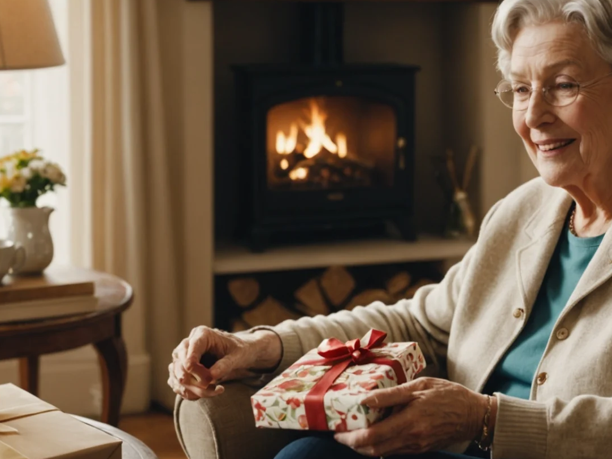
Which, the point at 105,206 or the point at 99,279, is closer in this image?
the point at 99,279

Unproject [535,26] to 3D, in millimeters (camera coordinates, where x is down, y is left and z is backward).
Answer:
(-328, -370, -1828)

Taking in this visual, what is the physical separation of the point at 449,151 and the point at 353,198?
17.8 inches

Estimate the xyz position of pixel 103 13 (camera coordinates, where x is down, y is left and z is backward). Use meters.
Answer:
(-0.66, 0.62, -3.50)

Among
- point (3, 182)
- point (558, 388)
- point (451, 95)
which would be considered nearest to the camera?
point (558, 388)

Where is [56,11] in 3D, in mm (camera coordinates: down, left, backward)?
(-674, 770, -3562)

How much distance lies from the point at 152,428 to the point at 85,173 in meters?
0.82

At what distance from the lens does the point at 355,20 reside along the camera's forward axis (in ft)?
13.4

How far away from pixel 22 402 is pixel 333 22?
2.41 m

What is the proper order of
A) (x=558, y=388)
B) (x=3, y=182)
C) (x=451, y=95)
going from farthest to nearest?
(x=451, y=95) → (x=3, y=182) → (x=558, y=388)

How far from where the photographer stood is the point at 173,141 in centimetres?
367

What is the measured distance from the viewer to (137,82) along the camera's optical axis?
3.55 metres

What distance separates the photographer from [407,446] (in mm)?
1584

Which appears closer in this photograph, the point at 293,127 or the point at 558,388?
the point at 558,388

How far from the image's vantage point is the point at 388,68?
3824mm

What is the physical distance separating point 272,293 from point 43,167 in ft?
5.10

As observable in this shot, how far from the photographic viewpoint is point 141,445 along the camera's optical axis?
1732mm

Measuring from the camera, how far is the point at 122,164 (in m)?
3.57

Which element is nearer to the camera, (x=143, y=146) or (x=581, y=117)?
(x=581, y=117)

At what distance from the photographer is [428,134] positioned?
4265 mm

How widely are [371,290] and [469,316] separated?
199 cm

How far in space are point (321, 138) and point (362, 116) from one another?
0.17 m

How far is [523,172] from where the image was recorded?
407 cm
